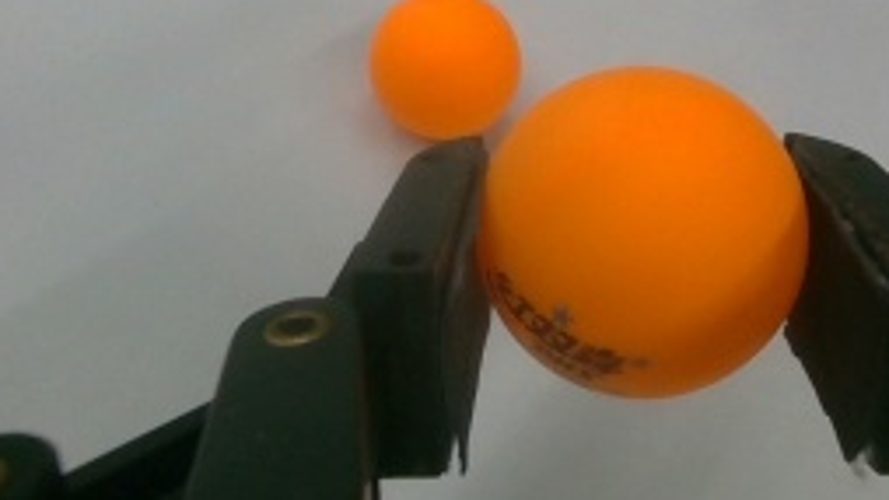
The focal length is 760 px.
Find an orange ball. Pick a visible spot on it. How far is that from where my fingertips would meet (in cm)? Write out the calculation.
Where the fingertips would meet: at (625, 200), depth ≈ 11.4 cm
Orange ball: at (645, 204), depth ≈ 6.7 cm
Ahead = object depth - fingertip depth = 6.7 - 11.4 = -4.7 cm
Right of the fingertips ≈ -0.2 cm
Down from the fingertips ≈ -0.3 cm
Straight-line distance = √(ahead² + right² + down²) = √((-4.7)² + (-0.2)² + (-0.3)²) = 4.7 cm
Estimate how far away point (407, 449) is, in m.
0.073
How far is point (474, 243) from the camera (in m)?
0.084
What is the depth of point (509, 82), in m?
0.198
